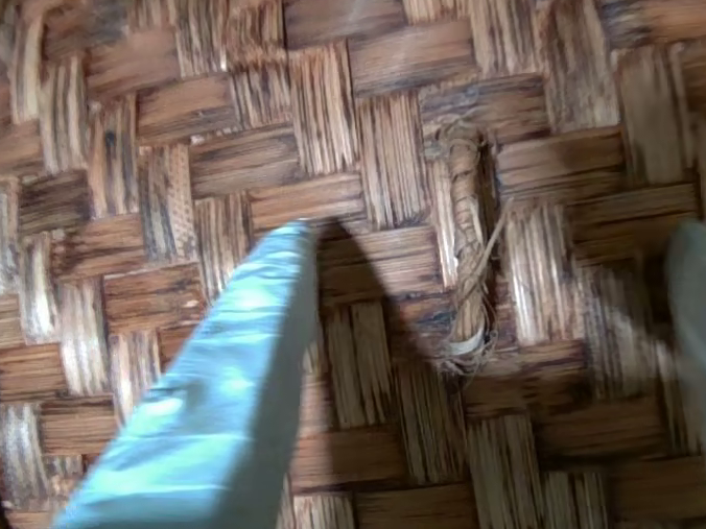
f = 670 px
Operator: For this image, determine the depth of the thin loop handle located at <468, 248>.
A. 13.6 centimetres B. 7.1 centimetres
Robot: A
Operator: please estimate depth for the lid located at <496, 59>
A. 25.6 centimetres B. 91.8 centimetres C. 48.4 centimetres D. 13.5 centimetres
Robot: D
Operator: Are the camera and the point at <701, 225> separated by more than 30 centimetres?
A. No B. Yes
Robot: A
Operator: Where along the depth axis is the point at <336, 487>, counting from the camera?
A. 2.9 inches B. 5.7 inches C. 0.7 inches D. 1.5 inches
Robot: B
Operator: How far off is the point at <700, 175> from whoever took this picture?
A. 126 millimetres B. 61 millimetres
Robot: A
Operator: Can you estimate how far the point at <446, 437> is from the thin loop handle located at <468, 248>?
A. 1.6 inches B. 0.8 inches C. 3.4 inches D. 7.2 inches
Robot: A
